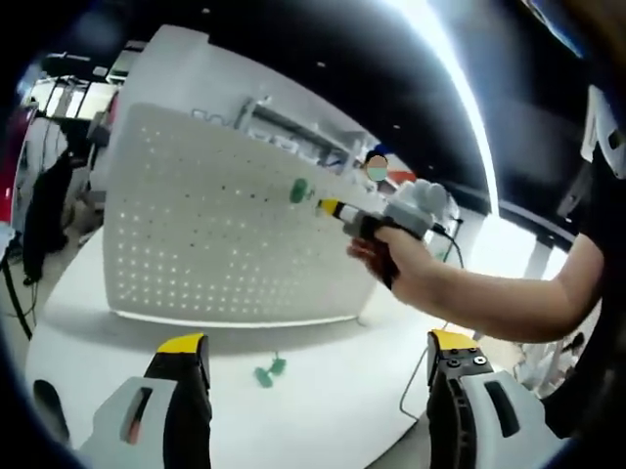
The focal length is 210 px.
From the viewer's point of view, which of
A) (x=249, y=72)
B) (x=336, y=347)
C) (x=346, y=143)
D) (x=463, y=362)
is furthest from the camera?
(x=346, y=143)

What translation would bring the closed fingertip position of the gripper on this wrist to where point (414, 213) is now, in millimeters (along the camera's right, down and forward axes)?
(124, -82, 113)

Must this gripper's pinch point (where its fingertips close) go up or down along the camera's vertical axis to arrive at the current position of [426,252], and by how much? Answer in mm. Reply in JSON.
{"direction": "up", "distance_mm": 35}

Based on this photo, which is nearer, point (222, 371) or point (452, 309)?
point (452, 309)

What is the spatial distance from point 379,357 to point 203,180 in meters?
0.573

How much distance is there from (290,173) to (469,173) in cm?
445.4

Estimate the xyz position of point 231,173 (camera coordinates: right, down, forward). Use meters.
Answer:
(-0.130, -0.101, 0.290)

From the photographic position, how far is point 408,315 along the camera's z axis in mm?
841

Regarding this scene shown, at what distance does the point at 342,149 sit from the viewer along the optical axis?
8.646 feet

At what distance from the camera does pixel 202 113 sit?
6.529 ft

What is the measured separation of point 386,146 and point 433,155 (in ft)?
3.171

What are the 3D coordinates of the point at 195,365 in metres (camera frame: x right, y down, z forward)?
(-0.054, 0.056, 0.068)

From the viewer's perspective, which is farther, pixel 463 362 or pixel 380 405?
pixel 380 405

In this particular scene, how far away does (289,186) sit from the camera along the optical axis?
35.2 centimetres

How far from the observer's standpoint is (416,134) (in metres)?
2.885

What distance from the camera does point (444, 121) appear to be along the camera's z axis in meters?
2.228

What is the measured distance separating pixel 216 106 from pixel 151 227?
2.658 m

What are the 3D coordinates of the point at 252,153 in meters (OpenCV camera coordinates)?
(-0.098, -0.133, 0.295)

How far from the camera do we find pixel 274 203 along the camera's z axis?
351 mm

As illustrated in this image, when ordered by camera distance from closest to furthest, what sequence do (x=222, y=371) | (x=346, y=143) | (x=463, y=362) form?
(x=463, y=362) → (x=222, y=371) → (x=346, y=143)

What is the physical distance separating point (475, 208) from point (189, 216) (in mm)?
6336

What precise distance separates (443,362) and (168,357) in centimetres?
12.9

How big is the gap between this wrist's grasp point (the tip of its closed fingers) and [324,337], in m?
0.431

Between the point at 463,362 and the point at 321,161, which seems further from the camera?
the point at 321,161

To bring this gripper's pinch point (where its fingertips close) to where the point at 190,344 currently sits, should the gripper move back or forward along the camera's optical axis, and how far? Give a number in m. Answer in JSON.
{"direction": "back", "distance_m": 0.040}

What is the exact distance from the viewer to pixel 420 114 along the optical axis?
2346mm

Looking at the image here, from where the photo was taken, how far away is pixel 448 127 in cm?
230.3
